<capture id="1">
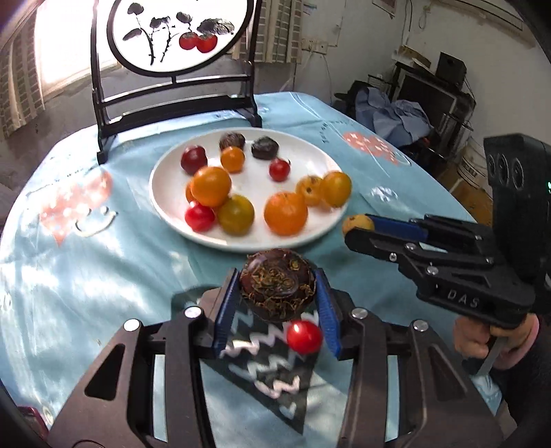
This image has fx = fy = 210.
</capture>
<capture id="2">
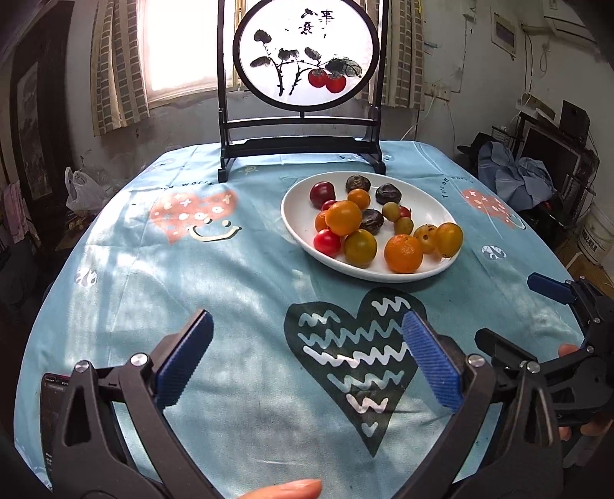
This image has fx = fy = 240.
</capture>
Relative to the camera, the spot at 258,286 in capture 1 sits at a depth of 10.4 cm.
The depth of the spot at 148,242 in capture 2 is 28.7 cm.
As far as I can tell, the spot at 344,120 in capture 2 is 47.1 cm from the camera.
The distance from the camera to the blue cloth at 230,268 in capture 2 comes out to 26.4 cm.
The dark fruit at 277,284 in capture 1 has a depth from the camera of 10.5 cm.
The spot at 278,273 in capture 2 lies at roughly 26.2 cm from the camera.
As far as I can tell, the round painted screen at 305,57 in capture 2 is 37.4 cm from the camera.
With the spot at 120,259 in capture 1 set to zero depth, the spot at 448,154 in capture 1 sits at 62.9 cm.
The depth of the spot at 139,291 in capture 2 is 22.5 cm.
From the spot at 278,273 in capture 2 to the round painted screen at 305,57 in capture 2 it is 43.0 cm.
